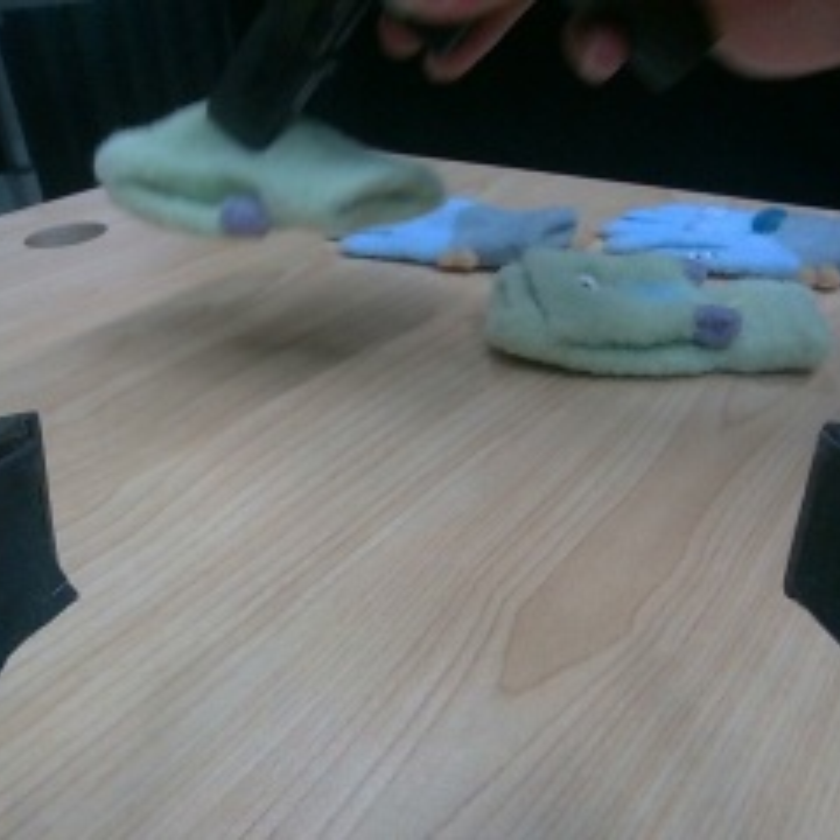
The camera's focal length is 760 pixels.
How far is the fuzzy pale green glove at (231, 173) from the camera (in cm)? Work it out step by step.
Physical size ~ 11.9 cm
Opposite edges: (100, 152), (435, 206)
Apparent size = sqrt((435 - 100)**2 + (206 - 152)**2) = 339 px
Depth = focal length * physical size / apparent size = 760 * 11.9 / 339 = 26.7 cm
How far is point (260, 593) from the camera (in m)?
0.188
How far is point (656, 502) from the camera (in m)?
0.207
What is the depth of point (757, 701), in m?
0.152
